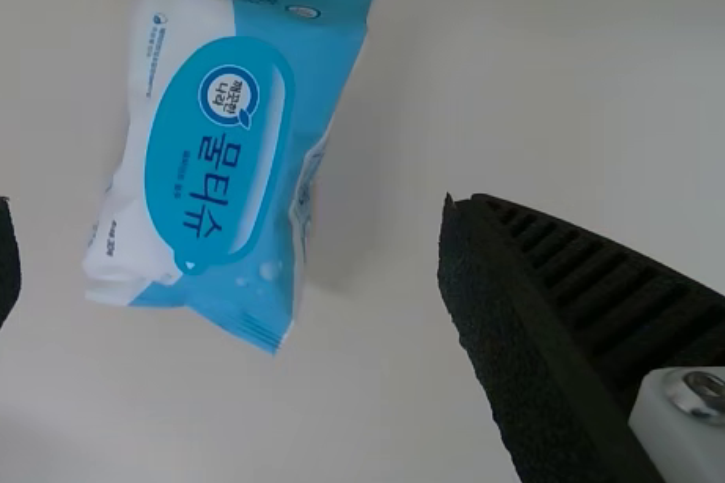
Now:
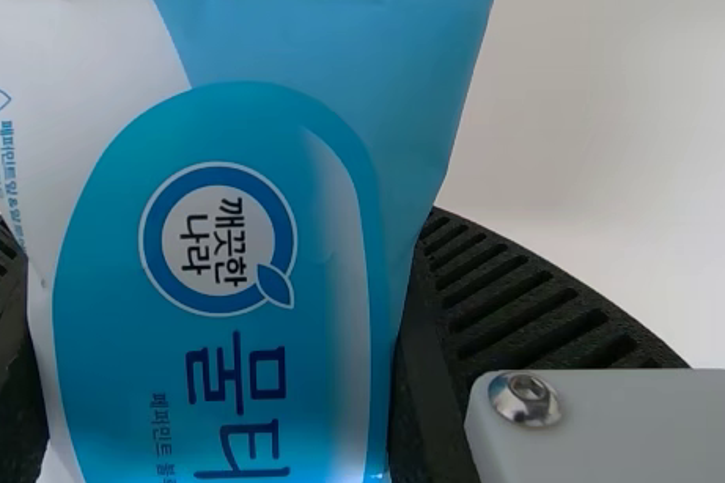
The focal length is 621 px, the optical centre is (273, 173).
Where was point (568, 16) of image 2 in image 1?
[525, 61]
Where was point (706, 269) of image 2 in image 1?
hidden
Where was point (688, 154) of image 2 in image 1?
[615, 190]
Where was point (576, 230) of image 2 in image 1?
hidden
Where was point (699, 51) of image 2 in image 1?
[631, 104]
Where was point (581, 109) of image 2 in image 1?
[529, 138]
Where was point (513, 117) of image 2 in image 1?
[472, 137]
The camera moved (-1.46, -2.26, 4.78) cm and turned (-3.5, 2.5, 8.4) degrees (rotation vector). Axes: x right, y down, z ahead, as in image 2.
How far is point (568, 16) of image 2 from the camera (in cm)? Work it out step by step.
Match in image 1: (525, 61)
Lens distortion: small
With the camera's turn undone = (525, 61) rotated by (3.5, -2.5, -8.4) degrees = (476, -10)
Parallax in x = 476 - 568 = -92 px
Pixels from centre = 476 - 273 = 203 px
Depth = (focal length · move right - pixels from centre · move ahead) / parallax = (621 · (-1.46) - 203 · 4.78) / (-92) = (-906.66 - 970.34) / (-92) = -1877 / (-92) = 20.4 cm
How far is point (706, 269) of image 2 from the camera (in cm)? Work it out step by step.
Match in image 1: hidden, so can't triangulate
Estimated depth ≈ 22.2 cm
